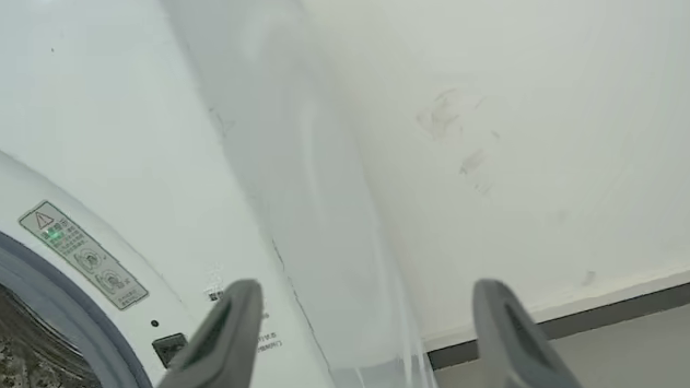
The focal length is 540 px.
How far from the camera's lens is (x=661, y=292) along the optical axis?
94.2 cm

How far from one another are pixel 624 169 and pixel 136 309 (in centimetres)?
82.2

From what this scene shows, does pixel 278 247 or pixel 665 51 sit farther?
pixel 665 51

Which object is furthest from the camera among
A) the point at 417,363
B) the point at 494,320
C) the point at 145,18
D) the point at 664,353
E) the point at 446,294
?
the point at 446,294

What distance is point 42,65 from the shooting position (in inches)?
11.47

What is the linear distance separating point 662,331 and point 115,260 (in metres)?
0.92

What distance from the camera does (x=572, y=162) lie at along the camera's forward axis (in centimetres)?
90.8

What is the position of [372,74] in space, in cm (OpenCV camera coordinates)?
(4.5, -19.1, 91.1)

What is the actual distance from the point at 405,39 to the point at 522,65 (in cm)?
18.8

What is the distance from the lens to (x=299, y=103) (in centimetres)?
52.0

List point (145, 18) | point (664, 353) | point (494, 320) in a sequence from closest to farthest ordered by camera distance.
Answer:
point (494, 320)
point (145, 18)
point (664, 353)

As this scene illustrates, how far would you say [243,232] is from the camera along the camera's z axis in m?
0.31

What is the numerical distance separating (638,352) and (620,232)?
0.21 m

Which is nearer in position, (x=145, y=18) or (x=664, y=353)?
(x=145, y=18)

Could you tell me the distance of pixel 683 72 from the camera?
848 millimetres

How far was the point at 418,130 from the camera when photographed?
92.8 cm

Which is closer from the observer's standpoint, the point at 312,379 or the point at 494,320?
the point at 494,320

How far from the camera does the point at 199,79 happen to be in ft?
0.95

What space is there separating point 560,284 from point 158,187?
0.85 m

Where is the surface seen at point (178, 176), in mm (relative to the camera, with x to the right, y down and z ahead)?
(-90, -9, 302)

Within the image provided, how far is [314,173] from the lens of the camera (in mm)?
483

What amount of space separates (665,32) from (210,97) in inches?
31.55

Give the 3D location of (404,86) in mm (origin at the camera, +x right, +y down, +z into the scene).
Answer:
(97, -172, 911)
